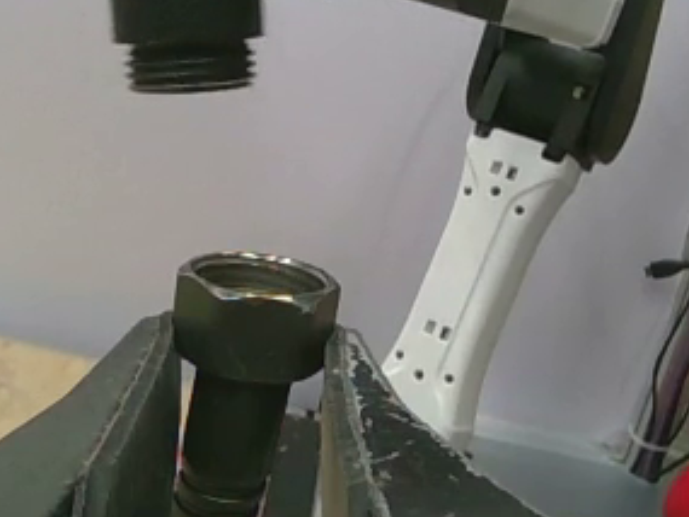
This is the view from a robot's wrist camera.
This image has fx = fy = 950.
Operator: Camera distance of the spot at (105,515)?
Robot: The spot at (105,515) has a depth from the camera of 0.084 m.
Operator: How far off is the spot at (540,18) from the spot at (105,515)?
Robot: From the spot at (105,515) to the spot at (540,18) it is 0.436 m.
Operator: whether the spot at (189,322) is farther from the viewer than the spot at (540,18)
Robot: No.
